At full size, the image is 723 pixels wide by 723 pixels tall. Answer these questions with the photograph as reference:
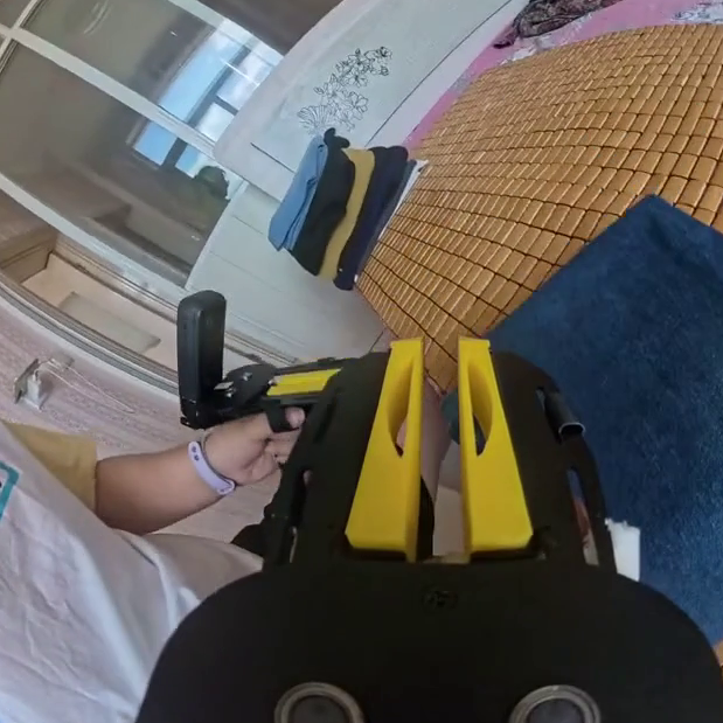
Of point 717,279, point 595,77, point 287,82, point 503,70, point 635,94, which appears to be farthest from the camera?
point 287,82

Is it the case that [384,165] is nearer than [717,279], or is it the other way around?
[717,279]

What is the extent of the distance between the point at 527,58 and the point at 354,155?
0.64m

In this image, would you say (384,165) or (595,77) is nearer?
(595,77)

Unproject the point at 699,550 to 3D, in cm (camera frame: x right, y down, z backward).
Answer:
(19.1, 12.3, -10.6)

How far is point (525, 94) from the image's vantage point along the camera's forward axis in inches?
21.30

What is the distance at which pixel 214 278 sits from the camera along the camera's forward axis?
4.610 feet

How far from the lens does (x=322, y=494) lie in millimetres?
72

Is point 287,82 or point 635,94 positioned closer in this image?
point 635,94

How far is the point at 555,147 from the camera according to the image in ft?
1.29

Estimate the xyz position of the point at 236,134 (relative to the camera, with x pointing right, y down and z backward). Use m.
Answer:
(-0.497, -0.790, -0.998)

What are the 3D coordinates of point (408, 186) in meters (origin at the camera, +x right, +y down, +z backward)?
(0.109, -0.468, -0.798)

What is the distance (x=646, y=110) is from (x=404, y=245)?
529 millimetres

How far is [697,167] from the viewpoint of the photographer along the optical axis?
18.7 cm

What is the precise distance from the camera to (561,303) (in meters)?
0.26

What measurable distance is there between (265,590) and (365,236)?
0.83m

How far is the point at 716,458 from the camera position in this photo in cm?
11.8

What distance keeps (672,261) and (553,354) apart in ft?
0.46

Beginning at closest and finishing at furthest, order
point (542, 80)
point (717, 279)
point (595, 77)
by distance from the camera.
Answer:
point (717, 279)
point (595, 77)
point (542, 80)

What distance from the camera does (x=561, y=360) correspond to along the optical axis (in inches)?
9.50

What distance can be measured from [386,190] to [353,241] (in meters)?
0.15

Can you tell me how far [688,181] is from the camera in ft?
0.65

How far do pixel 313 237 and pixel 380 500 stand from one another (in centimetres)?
79.3
